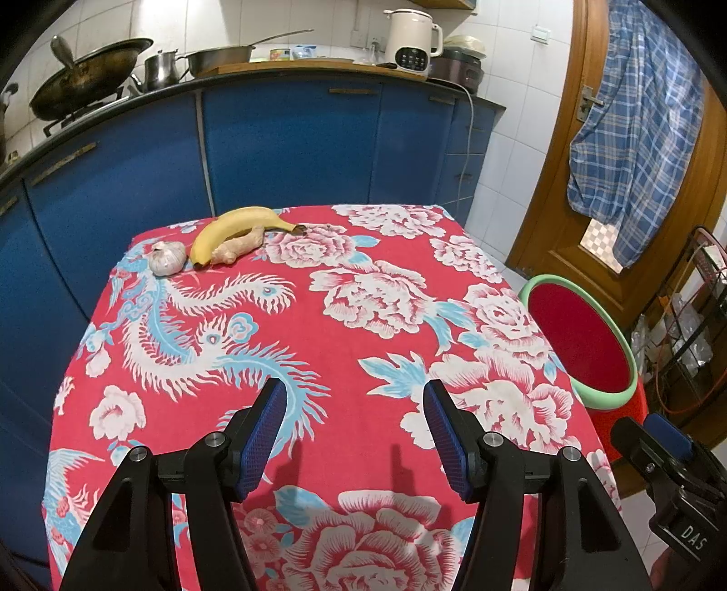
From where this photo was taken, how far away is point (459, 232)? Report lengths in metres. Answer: 0.423 m.
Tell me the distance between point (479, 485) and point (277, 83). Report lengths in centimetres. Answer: 65.7 cm.
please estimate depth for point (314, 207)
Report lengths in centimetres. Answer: 43.9 cm.
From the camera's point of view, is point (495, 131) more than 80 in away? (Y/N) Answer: N.
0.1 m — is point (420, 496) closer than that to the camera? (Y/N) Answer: N.
